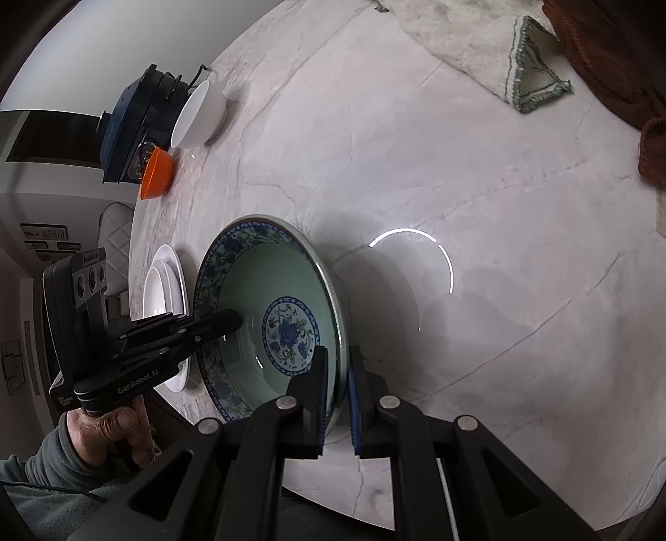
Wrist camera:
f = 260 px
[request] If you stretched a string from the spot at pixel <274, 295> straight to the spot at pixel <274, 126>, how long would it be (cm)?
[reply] 17.1
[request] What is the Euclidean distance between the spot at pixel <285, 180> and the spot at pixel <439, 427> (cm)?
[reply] 20.2
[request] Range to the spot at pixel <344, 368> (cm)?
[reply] 9.9
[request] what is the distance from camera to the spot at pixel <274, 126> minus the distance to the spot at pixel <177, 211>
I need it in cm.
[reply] -14.3
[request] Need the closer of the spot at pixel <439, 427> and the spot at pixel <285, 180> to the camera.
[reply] spot at pixel <439, 427>
